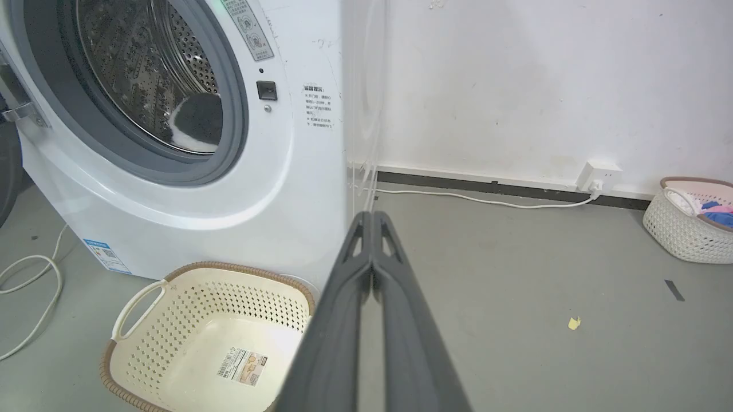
[request] Range to pixel (550, 257)?
[reply] 75.2 centimeters or so.
[request] how far is it pixel (419, 234) to pixel (246, 351)
[reply] Best guess: 51.5 centimeters.
[request] Guess how far pixel (439, 123) is from the lens.
[reply] Roughly 83.4 centimeters from the viewpoint.
[request] Which is farther away in this picture, pixel (246, 351) or pixel (452, 300)?
[reply] It would be pixel (452, 300).
[request] Find the depth of pixel (419, 234).
[reply] 81.4 centimeters or so.
[request] closest to cam between pixel (161, 273) and pixel (523, 260)?
[reply] Pixel (161, 273).
[request] Report the point-to-point distance between pixel (439, 123) and pixel (550, 257).
[reply] Approximately 48.3 centimeters.
[request] How far is pixel (161, 273) away from pixel (523, 260)?
[reply] ~89.1 centimeters
